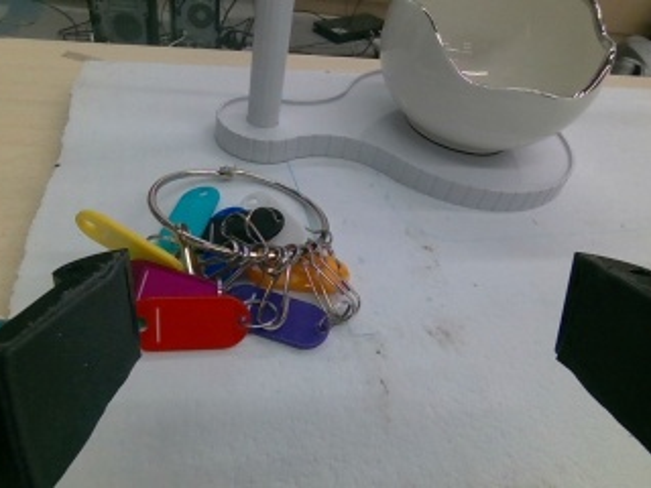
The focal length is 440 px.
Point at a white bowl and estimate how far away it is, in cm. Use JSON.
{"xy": [495, 66], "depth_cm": 32.1}
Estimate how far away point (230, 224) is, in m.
0.210
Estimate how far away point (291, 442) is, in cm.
15.6
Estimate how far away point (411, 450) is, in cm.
16.0
